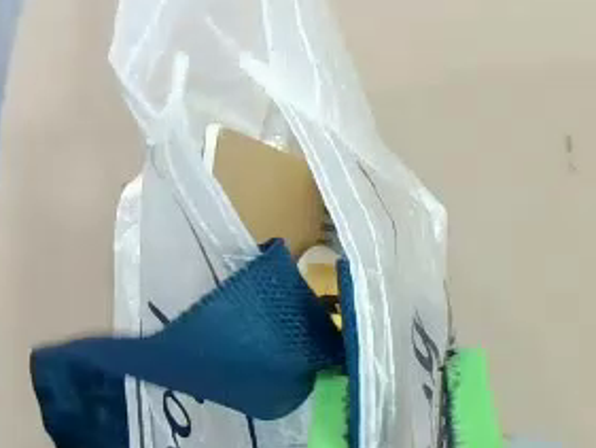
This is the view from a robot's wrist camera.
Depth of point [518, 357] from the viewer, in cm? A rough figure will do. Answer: 41 centimeters
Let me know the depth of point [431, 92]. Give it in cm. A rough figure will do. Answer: 41 centimeters
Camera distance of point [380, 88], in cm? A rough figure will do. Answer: 41 centimeters
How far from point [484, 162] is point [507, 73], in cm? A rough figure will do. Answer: 5 centimeters
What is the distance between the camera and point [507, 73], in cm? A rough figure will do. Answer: 42 centimeters
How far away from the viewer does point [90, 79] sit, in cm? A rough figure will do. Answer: 41 centimeters
